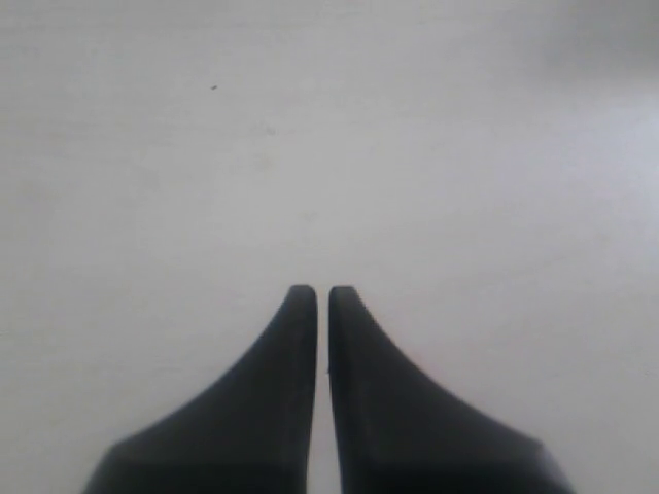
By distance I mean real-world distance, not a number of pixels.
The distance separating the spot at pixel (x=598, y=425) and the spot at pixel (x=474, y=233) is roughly 113 millimeters.
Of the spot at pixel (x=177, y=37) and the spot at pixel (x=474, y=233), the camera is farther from the spot at pixel (x=474, y=233).
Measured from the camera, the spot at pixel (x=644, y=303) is 261 millimeters away.
